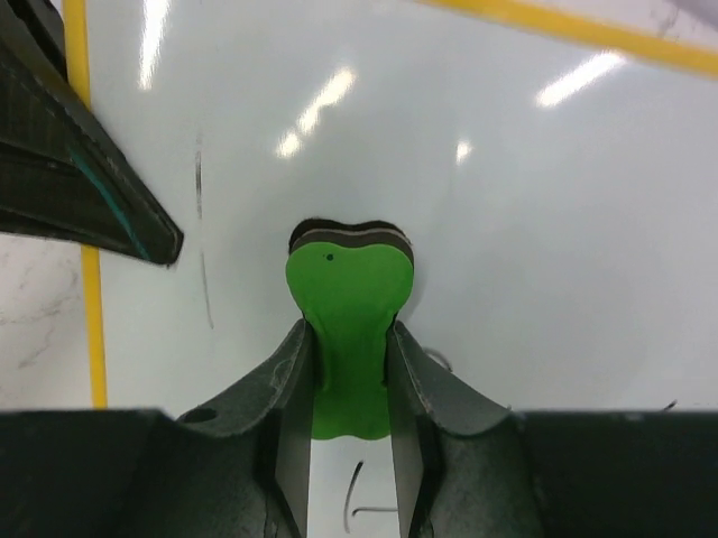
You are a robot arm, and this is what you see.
**Find a green eraser and give the pixel. If it isn't there, say "skip".**
x=349, y=296

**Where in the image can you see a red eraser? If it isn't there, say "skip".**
skip

**need distance pixel x=402, y=243 to pixel x=200, y=59
Use inches.**
3.1 inches

**What distance separates pixel x=413, y=102 from the camera (inches)?**
4.9 inches

